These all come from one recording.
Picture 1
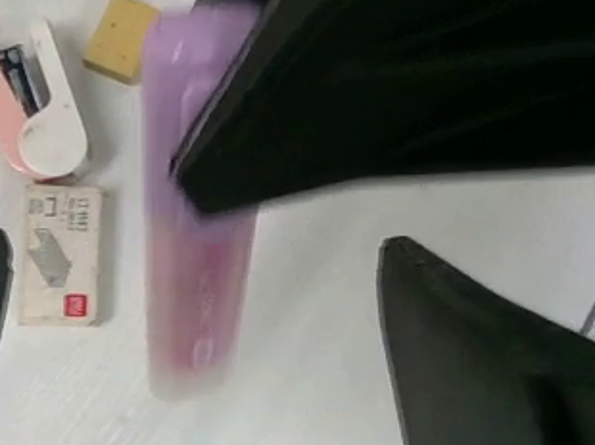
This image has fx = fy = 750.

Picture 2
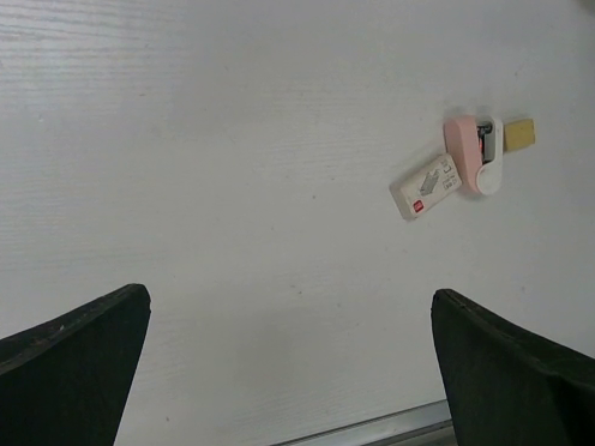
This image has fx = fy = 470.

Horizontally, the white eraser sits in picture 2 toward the right.
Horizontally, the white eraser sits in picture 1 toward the left.
